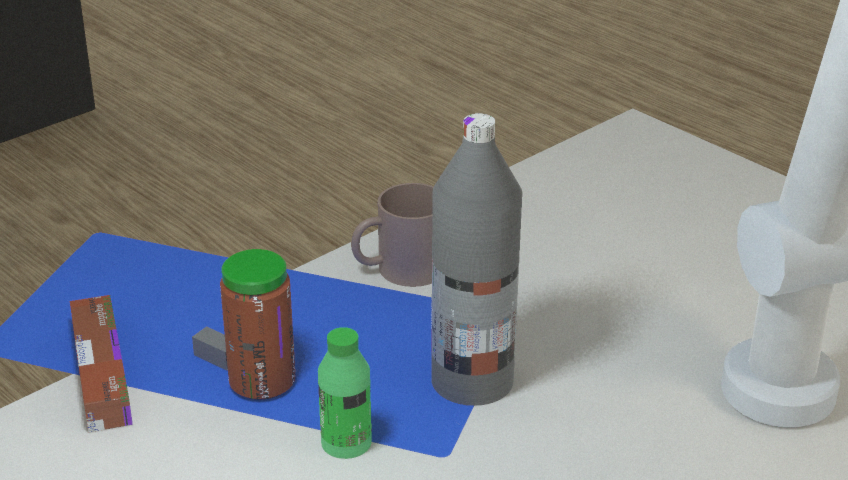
The mug seen at (401, 235) has a depth from the camera of 1.6 metres.
In this photo, of the point at (418, 168) and the point at (250, 255), the one closer to the camera is the point at (250, 255).
Of the point at (394, 151) and the block seen at (210, 347), the shallower in depth is the block seen at (210, 347).
Measured from the camera, the jar seen at (258, 324) is 1.4 metres away.
The distance from the point at (785, 391) to the block seen at (210, 347) is 0.6 metres.
A straight line from the bottle seen at (344, 396) to the mug seen at (401, 235) would be 0.3 metres long.
